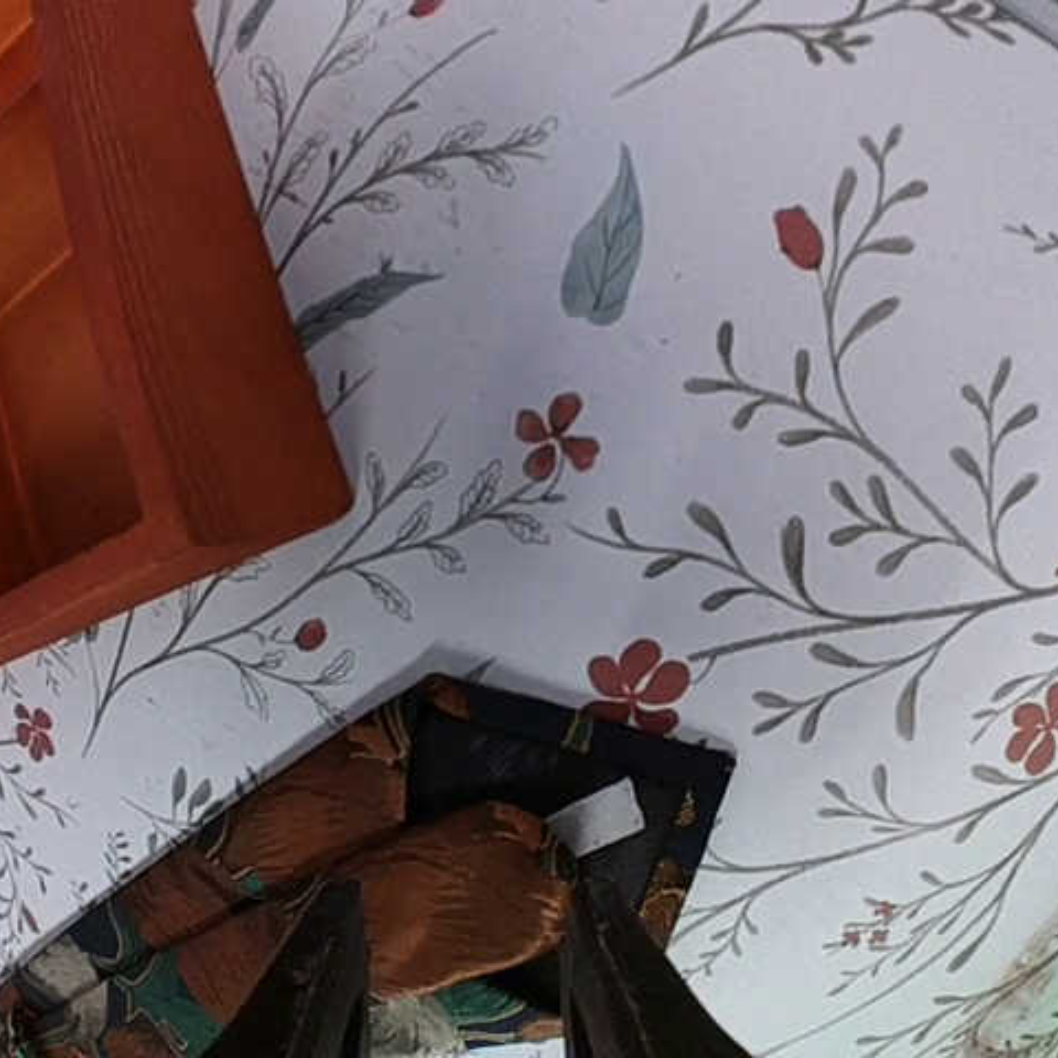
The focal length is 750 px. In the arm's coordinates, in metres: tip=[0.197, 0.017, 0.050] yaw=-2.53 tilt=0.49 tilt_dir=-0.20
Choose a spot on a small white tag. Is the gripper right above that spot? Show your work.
Small white tag: pixel (607, 816)
Going straight down, the gripper lands at: (533, 800)
Offset right in the image: about 0.013 m
Offset up in the image: about -0.002 m
Image right, in the arm's axes = (cos(yaw), sin(yaw)) = (cos(-2.53), sin(-2.53)) = (-0.819, -0.574)
Image up, in the arm's axes = (-sin(yaw), cos(yaw)) = (0.574, -0.819)
Move = offset right * image right + offset up * image up = 0.013 * (-0.819, -0.574) + (-0.002) * (0.574, -0.819) = (-0.012, -0.006) m
Target = tip + move = (0.197, 0.017) + (-0.012, -0.006) = (0.185, 0.011) m
Distance to move = sqrt((-0.012)^2 + (-0.006)^2) = 0.013 m
Lined up (within 0.02 m)? 0.013 < 0.02, so yes
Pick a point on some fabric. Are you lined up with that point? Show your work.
Fabric: pixel (424, 803)
Going straight down, the gripper lands at: (533, 800)
Offset right in the image: about -0.021 m
Offset up in the image: about -0.004 m
Image right, in the arm's axes = (cos(yaw), sin(yaw)) = (cos(-2.53), sin(-2.53)) = (-0.819, -0.574)
Image up, in the arm's axes = (-sin(yaw), cos(yaw)) = (0.574, -0.819)
Move = offset right * image right + offset up * image up = -0.021 * (-0.819, -0.574) + (-0.004) * (0.574, -0.819) = (0.015, 0.015) m
Target = tip + move = (0.197, 0.017) + (0.015, 0.015) = (0.212, 0.032) m
Distance to move = sqrt(0.015^2 + 0.015^2) = 0.021 m
Lined up (within 0.02 m)? 0.021 >= 0.02, so no
